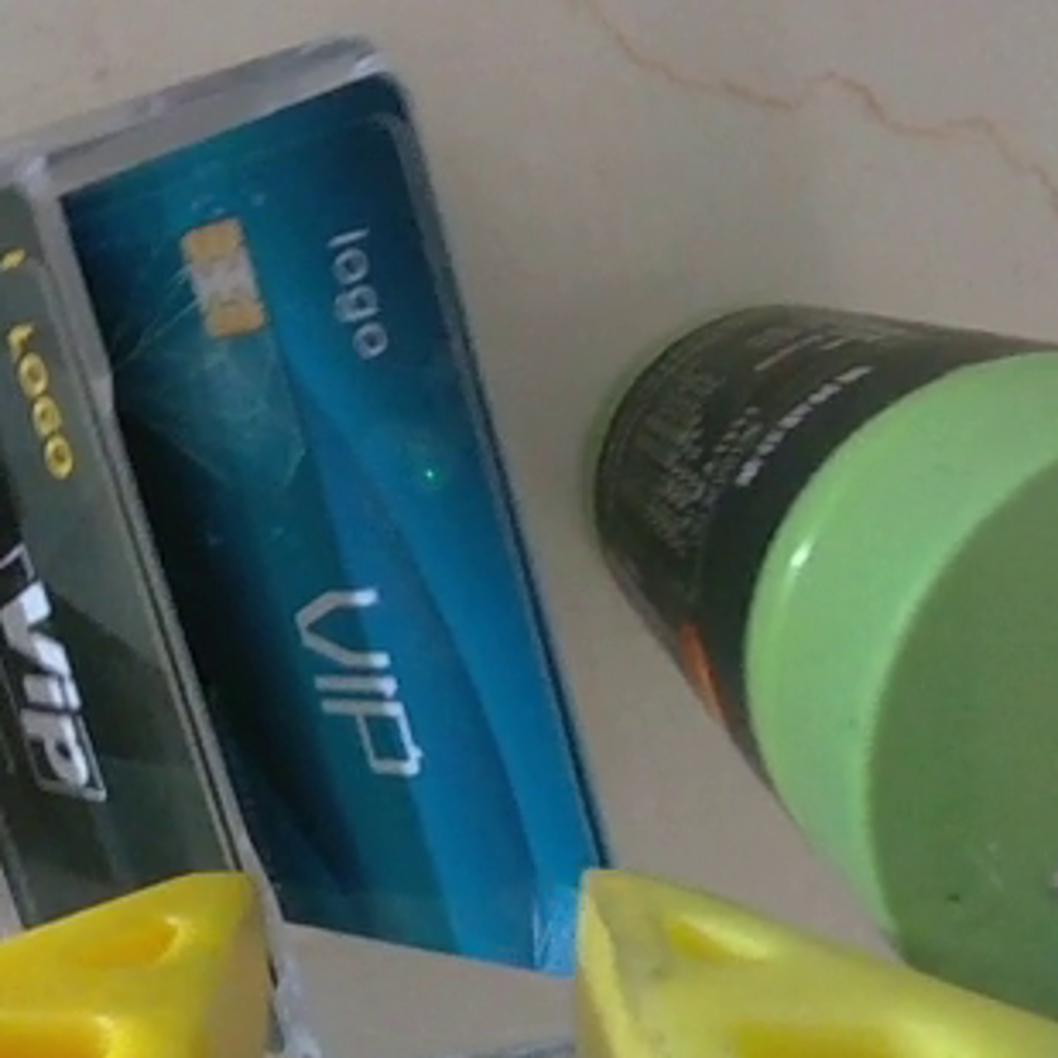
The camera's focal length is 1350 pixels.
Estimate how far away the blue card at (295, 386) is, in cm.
13.4
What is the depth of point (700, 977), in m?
0.07
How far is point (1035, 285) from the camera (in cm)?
18.6
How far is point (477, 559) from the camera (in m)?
0.12
